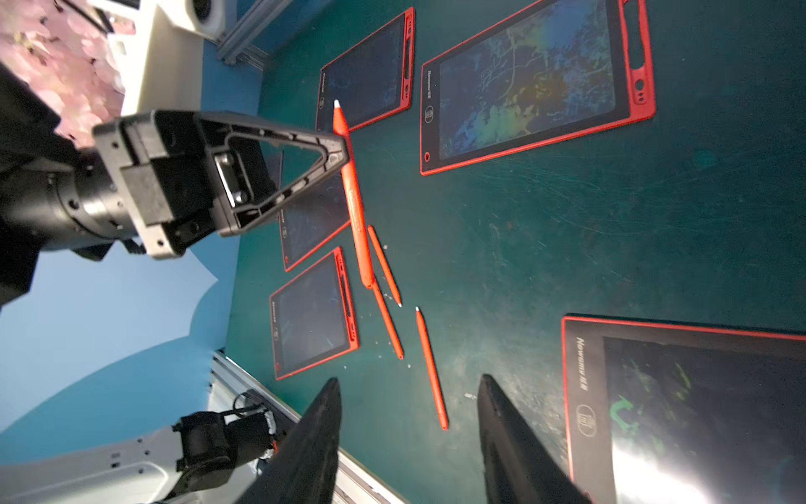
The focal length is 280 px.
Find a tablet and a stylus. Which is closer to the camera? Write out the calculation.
Tablet: at (541, 82), depth ≈ 27.8 cm
Stylus: at (379, 253), depth ≈ 38.2 cm
Depths: 27.8 < 38.2
Closer to the camera: tablet
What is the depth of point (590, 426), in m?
0.220
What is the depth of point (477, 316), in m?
0.288
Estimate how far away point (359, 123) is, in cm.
44.5
